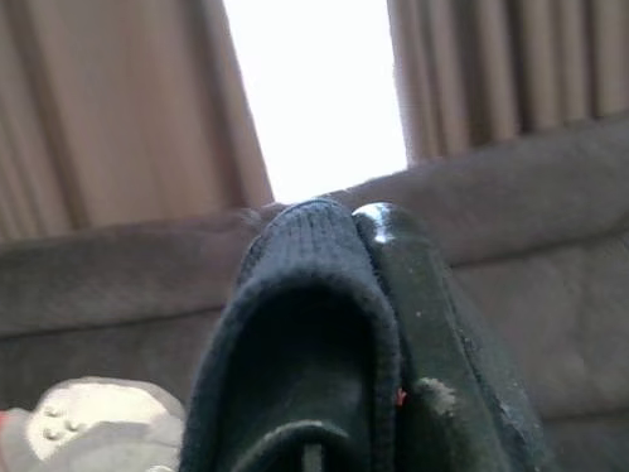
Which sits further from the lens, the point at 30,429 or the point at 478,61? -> The point at 478,61 lies farther out.
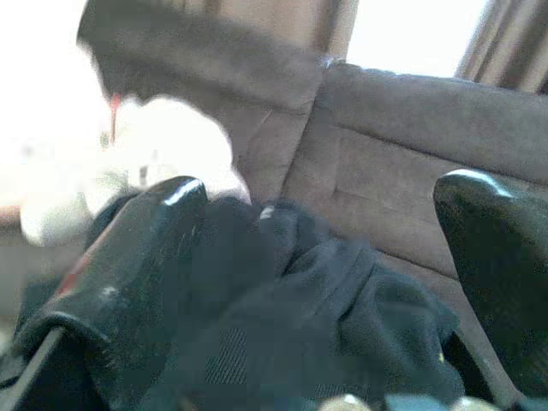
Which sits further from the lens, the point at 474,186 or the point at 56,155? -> The point at 56,155 lies farther out.
